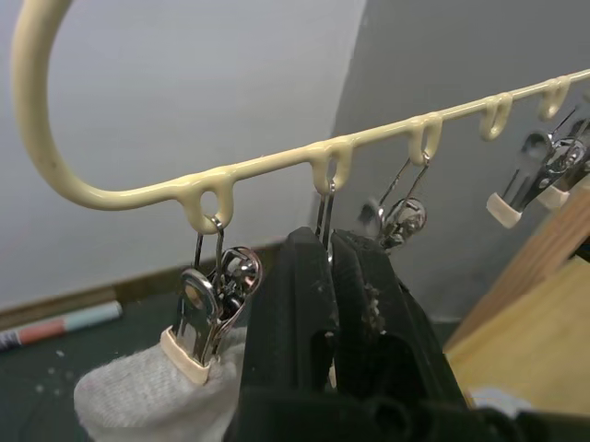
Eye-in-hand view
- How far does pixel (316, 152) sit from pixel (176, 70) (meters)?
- 0.574 meters
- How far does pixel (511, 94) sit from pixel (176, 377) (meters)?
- 0.167 meters
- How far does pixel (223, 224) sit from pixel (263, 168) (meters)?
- 0.020 meters
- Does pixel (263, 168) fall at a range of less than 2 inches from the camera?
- no
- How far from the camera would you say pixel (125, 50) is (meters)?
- 0.536 meters
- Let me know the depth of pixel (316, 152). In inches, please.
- 4.3 inches
